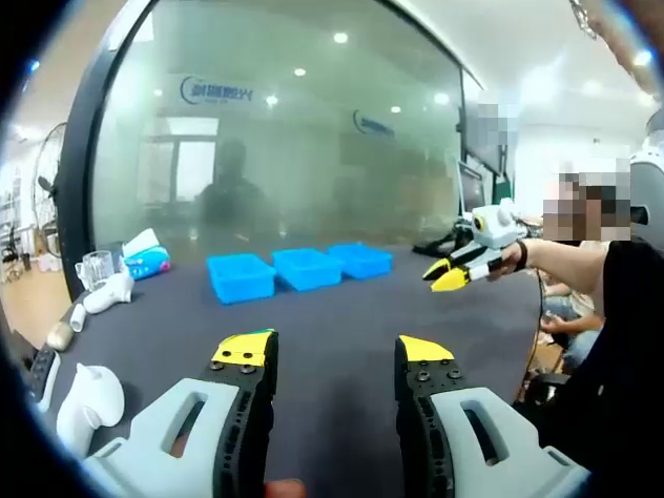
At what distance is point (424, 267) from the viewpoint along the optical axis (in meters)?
0.662

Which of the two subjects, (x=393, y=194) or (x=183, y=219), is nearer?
(x=183, y=219)

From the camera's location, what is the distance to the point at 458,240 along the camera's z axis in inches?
30.36

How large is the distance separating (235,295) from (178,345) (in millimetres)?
157

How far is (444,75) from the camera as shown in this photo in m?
1.035

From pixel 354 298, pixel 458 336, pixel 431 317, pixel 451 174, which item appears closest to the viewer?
pixel 458 336

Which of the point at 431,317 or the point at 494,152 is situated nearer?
the point at 431,317

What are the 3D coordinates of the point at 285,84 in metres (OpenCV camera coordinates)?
(-0.164, -0.552, 0.591)

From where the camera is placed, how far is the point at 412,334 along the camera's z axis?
30.4 cm

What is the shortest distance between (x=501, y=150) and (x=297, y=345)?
1.375 meters

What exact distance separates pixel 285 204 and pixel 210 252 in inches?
11.19

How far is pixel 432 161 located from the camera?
3.571 ft

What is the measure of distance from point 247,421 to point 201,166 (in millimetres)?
660

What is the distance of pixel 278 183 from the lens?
67.5 cm

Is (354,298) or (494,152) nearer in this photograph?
(354,298)

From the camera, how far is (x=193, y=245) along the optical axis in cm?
56.8

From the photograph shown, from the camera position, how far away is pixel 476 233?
336mm

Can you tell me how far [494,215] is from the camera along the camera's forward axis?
289mm

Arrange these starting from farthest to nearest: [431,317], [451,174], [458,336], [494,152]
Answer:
[451,174] → [494,152] → [431,317] → [458,336]

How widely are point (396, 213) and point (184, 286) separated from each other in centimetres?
89.3

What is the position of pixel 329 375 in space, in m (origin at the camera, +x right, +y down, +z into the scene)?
(-0.004, 0.143, 0.223)

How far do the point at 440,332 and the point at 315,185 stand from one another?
2.006 feet

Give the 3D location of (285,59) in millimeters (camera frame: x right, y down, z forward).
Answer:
(-173, -662, 558)
